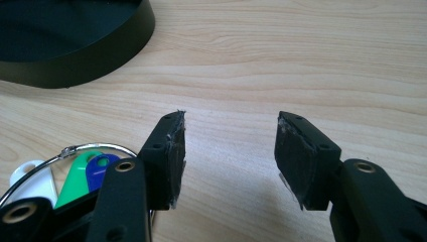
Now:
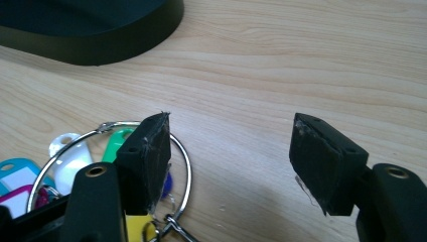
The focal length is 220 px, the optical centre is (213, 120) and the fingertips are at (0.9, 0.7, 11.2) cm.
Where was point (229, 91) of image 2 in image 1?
[196, 103]
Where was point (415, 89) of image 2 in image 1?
[388, 86]
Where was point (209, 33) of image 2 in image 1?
[179, 45]
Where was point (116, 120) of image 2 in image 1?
[82, 143]
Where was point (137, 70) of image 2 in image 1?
[106, 89]
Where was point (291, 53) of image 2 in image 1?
[261, 59]
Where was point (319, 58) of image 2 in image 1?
[290, 62]
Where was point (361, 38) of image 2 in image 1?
[332, 38]
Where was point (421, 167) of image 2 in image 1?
[395, 171]
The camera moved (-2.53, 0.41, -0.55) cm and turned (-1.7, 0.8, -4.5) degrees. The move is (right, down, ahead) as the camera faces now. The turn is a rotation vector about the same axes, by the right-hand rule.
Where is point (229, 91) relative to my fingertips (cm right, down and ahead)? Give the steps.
In image 1: (196, 103)
Lens distortion: small
Without the rotation = (196, 103) rotated by (1.7, -0.8, 4.5) degrees = (195, 95)
Disparity in x = 195 - 229 = -34 px
Pixels from centre = 195 - 213 = -18 px
Depth = (focal length * move right - pixels from centre * move ahead) / disparity = (220 * (-2.53) - (-18) * (-0.55)) / (-34) = (-556.6 - 9.9) / (-34) = -566.5 / (-34) = 16.7 cm
Right of the camera = (x - centre x) * depth / focal length = (229 - 213) * 16.7 / 220 = 1.2 cm
Down from the camera = (y - centre y) * depth / focal length = (91 - 120) * 16.7 / 220 = -2.2 cm
From the fingertips = (right, down, depth) - fingertips = (1.2, -2.2, 16.7) - (0.9, 0.7, 11.2) = (0.3, -2.9, 5.5) cm
Between the fingers? no
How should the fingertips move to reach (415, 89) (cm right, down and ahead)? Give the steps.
In image 1: (388, 86)
Lens distortion: small
Without the rotation = (388, 86) rotated by (1.7, -0.8, 4.5) degrees = (386, 93)
Disparity in x = 386 - 415 = -29 px
Pixels from centre = 386 - 213 = 173 px
Depth = (focal length * move right - pixels from centre * move ahead) / disparity = (220 * (-2.53) - 173 * (-0.55)) / (-29) = (-556.6 - (-95.15)) / (-29) = -461.45 / (-29) = 15.9 cm
Right of the camera ~ 14.8 cm
Down from the camera ~ -2.3 cm
From the fingertips = (right, down, depth) - fingertips = (14.8, -2.3, 15.9) - (0.9, 0.7, 11.2) = (13.9, -3.0, 4.7) cm
Between the fingers? no
